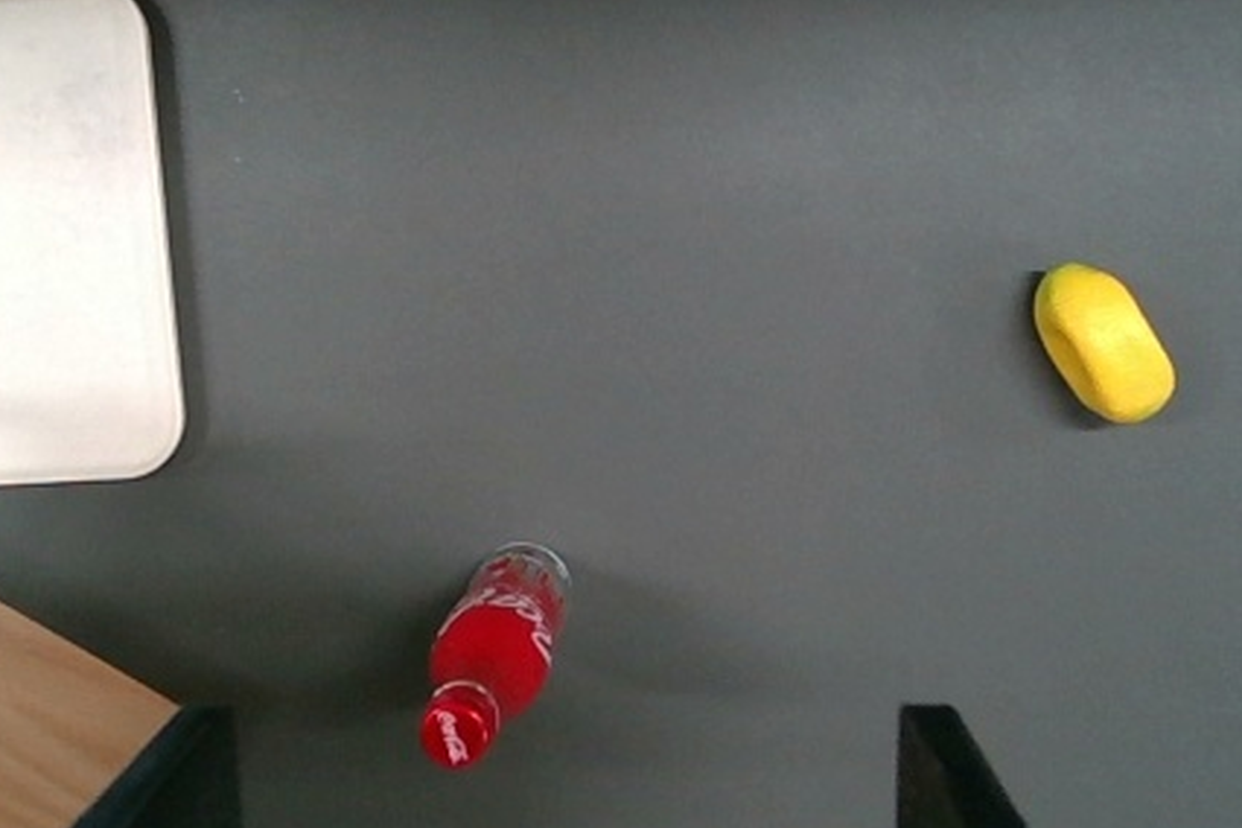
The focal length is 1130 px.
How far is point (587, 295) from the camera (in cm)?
60.0
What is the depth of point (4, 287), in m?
0.61
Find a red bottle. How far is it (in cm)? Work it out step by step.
Pixel: (491, 654)
Endpoints: (445, 627), (540, 684)
Apparent size = sqrt((540 - 445)^2 + (684 - 627)^2) = 111 px
Actual size: about 4.9 cm
Distance from the camera = focal length * actual size / apparent size = 1130 * 4.9 / 111 = 49.9 cm
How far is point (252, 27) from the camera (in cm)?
59.6
